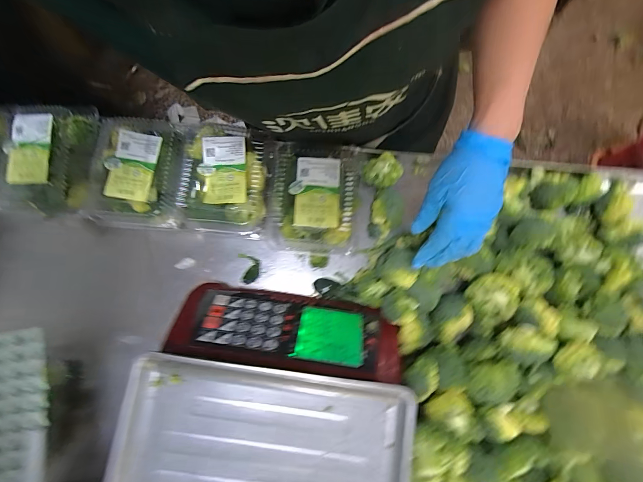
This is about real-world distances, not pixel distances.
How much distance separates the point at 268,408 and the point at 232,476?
84 millimetres

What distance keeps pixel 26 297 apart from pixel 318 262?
22.08 inches

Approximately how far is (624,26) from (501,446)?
209.7 centimetres

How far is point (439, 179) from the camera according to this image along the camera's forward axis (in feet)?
1.130

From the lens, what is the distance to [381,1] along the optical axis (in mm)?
216

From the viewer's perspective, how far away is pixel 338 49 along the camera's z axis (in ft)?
0.776

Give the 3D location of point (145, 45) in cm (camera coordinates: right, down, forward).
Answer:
(-12.4, -13.8, 22.2)

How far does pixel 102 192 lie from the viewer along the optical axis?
0.451m

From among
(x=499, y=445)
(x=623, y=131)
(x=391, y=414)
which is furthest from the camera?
(x=623, y=131)

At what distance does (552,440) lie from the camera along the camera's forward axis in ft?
1.318

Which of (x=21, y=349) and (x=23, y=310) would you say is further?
(x=23, y=310)

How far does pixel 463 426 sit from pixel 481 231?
0.261 metres

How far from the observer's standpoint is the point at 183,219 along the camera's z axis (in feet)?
1.595

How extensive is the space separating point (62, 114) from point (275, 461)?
1.847 ft

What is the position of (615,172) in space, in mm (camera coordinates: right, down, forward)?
(513, -120, 550)

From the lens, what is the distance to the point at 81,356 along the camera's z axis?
501mm

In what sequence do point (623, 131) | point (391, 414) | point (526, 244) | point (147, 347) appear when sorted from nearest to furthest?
1. point (391, 414)
2. point (526, 244)
3. point (147, 347)
4. point (623, 131)

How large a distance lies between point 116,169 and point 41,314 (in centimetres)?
38.7

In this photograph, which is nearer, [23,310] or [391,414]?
[391,414]

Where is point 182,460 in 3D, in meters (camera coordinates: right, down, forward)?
(-0.163, 0.257, 0.369)

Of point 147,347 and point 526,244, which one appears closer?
point 526,244

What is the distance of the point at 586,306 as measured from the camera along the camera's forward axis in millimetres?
443

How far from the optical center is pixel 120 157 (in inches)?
18.04
